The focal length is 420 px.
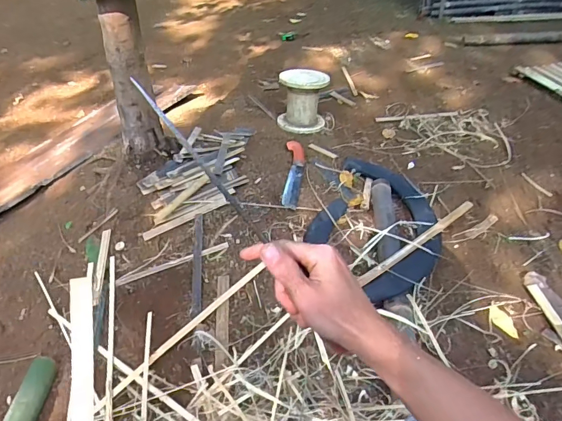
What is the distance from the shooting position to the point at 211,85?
218.6 centimetres

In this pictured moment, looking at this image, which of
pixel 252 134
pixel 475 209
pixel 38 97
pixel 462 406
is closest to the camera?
pixel 462 406

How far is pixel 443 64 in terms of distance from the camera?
2.395 metres

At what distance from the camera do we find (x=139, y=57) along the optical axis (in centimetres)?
114.3

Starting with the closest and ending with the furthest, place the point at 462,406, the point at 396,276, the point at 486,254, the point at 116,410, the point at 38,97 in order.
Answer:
the point at 462,406, the point at 116,410, the point at 396,276, the point at 486,254, the point at 38,97

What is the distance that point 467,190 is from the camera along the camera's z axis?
1416 mm

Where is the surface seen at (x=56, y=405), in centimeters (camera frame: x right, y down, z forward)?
(-46.6, 40.6, 85.4)

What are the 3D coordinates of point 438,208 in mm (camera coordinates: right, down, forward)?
(504, -6, 1358)

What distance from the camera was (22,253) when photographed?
117.9 cm

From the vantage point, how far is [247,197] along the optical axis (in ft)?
4.140

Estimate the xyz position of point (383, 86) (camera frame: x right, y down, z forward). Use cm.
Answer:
(52.7, -64.1, 218.3)

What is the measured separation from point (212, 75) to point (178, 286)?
162.7 cm

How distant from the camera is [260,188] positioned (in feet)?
4.318

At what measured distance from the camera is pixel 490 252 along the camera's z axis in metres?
1.191

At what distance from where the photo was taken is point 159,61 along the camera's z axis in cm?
250.5

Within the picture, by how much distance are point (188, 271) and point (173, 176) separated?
0.336 m

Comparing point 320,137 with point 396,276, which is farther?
point 320,137

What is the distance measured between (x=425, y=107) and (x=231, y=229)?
1.250 meters

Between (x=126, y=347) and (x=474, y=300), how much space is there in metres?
0.840

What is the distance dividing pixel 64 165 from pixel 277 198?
789 mm

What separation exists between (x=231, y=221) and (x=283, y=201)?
20.0 cm

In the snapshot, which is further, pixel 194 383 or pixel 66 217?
pixel 66 217

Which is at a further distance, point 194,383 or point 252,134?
point 252,134
